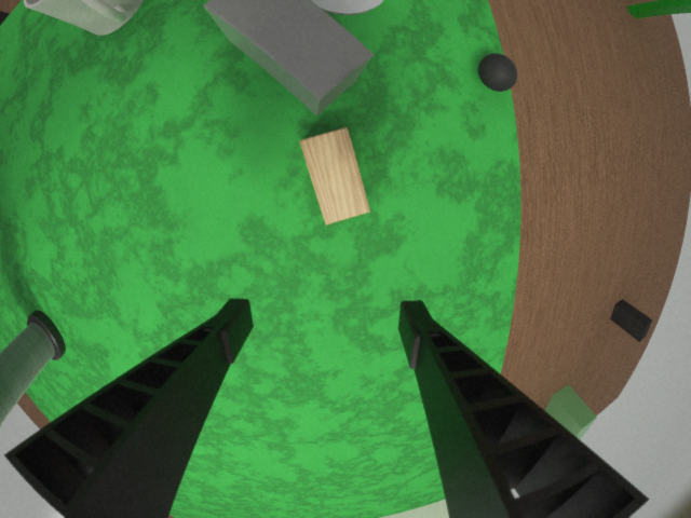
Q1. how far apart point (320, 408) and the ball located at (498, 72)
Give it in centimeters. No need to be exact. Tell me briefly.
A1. roughly 45 centimetres

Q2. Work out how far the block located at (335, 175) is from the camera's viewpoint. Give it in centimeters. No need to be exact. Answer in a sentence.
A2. Its depth is about 20 centimetres.

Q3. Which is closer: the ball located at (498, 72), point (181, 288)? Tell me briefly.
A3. The ball located at (498, 72).

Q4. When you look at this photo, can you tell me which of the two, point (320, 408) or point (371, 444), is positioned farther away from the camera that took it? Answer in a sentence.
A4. Point (371, 444), it's more distant.

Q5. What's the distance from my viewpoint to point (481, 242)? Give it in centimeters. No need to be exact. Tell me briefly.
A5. Depth: 28 centimetres.

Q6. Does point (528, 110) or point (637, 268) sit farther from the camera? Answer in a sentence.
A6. I'd go with point (637, 268).

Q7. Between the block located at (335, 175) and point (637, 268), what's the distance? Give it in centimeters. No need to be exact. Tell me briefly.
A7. Around 290 centimetres.

